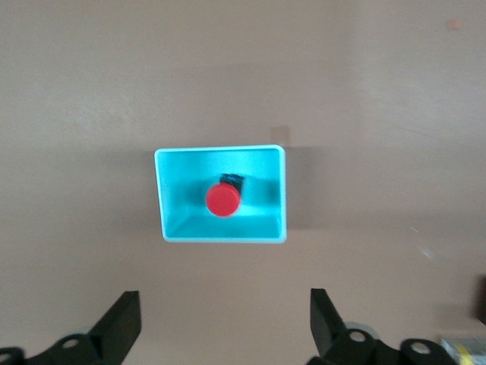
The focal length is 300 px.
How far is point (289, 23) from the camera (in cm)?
35.3
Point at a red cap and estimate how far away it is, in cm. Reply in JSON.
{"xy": [223, 200], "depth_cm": 32.6}
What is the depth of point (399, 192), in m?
0.378
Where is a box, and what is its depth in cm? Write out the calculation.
Location: (220, 157)
Endpoints: (219, 147), (221, 242)
Span in pixels = sqrt((221 - 219)**2 + (242 - 147)**2) = 95 px
Real span ~ 12.4 cm
Depth = focal length * real span / span in pixels = 300 * 12.4 / 95 = 39.2 cm
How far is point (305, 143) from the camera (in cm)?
37.9
